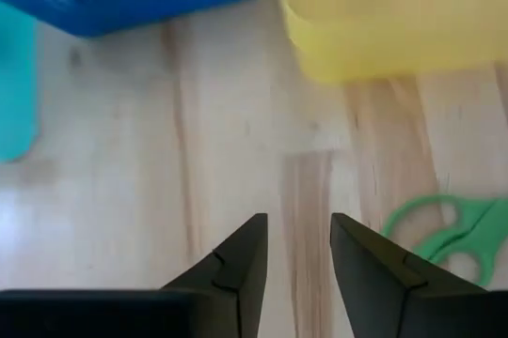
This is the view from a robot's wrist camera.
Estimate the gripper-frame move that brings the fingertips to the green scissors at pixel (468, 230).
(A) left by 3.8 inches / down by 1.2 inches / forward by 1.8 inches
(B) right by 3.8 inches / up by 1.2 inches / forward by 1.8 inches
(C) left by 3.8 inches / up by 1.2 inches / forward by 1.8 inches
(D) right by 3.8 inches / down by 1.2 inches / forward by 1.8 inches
(D)
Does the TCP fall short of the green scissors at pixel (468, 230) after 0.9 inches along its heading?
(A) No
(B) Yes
(B)
